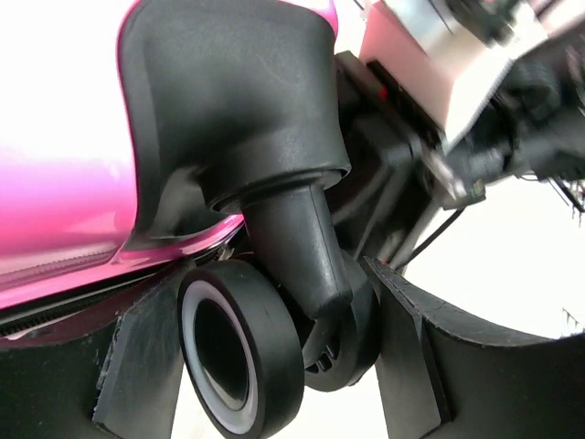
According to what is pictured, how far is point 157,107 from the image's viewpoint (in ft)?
0.273

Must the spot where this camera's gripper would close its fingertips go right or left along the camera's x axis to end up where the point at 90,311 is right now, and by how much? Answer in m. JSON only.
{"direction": "left", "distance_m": 0.046}

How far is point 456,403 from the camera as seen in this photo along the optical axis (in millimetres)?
67

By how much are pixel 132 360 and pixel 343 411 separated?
1.001 feet

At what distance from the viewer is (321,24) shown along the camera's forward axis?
9.6 centimetres

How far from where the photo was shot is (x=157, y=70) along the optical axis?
0.081 meters

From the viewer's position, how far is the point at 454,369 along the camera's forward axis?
0.067 m

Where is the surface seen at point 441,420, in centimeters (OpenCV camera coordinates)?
(3.1, 4.1, 7.4)

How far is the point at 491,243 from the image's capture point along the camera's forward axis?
549 millimetres

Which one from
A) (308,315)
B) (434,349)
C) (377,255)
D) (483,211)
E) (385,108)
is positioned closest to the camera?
(434,349)

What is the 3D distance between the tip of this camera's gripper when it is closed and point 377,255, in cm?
5.9

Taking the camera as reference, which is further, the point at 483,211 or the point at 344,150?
the point at 483,211

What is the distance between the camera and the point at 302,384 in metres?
0.101

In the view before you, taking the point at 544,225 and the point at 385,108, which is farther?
the point at 544,225

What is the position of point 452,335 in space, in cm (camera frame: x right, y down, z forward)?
(3.1, 2.1, 6.9)

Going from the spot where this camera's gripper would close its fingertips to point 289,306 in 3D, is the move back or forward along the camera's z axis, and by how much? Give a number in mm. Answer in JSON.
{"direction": "back", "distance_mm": 42}

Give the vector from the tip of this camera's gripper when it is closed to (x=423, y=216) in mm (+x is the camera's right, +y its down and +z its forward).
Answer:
(64, -20, 13)

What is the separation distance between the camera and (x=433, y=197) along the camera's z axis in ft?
0.491

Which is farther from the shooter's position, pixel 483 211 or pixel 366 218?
pixel 483 211

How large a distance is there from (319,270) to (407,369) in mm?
35

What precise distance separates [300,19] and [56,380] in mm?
96

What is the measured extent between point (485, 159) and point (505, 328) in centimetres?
11.8

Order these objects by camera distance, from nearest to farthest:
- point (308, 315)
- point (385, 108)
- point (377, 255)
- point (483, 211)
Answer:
point (308, 315) < point (385, 108) < point (377, 255) < point (483, 211)

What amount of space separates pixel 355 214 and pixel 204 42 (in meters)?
0.094

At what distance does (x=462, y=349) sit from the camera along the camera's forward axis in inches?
2.51

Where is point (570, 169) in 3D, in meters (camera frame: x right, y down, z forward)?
(0.155, -0.031, 0.199)

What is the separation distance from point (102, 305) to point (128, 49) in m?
0.063
